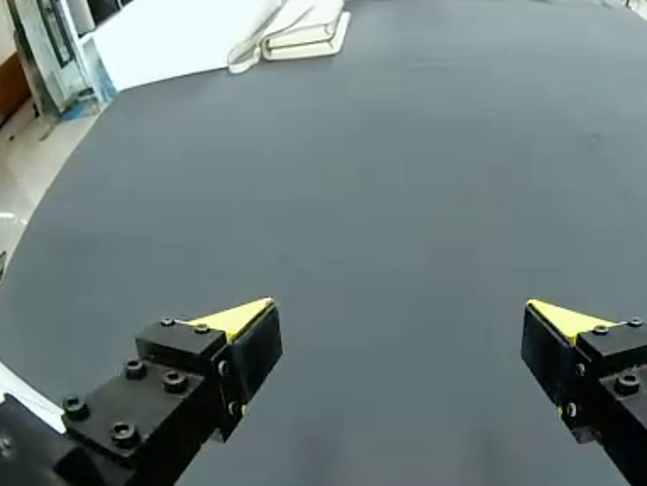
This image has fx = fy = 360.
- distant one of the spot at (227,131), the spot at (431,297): spot at (227,131)
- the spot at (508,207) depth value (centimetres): 30
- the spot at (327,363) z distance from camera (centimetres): 26
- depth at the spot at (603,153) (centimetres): 31
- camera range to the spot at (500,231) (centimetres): 29
